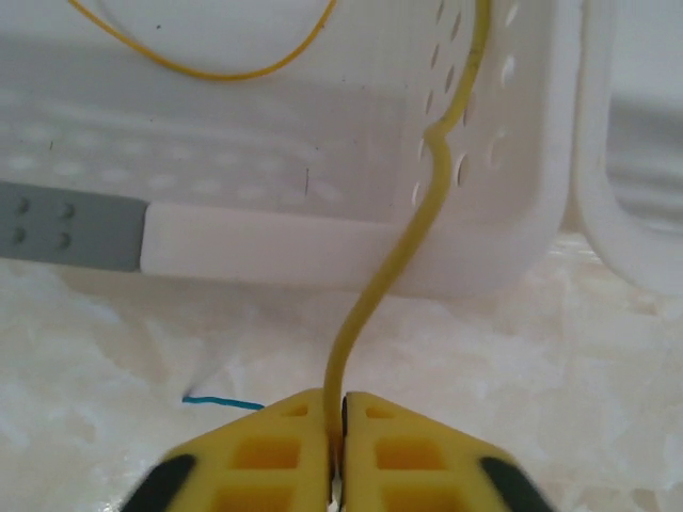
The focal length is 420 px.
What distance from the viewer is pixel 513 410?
0.149 metres

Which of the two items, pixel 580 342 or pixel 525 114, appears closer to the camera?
pixel 525 114

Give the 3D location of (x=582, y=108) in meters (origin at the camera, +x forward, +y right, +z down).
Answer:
(0.068, 0.041, -0.025)

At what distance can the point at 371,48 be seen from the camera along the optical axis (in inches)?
5.81

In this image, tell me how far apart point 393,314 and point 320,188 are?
51 mm

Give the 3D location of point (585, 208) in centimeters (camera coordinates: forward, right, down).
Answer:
(6.8, 4.1, -0.8)

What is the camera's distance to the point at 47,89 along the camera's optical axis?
13.9 cm

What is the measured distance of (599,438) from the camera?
0.497 feet

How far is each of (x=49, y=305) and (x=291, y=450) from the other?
111 mm

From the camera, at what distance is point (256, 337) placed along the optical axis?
0.469ft

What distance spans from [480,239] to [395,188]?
0.085 m

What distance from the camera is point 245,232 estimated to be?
61 millimetres

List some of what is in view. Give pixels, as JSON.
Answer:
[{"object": "yellow cable", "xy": [431, 194]}]

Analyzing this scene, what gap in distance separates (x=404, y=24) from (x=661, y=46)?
0.099 meters

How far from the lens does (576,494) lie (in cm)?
15.0

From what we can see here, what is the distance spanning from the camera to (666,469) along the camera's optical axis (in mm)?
153

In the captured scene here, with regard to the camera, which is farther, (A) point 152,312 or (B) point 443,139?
(A) point 152,312

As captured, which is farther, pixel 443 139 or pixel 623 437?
pixel 623 437
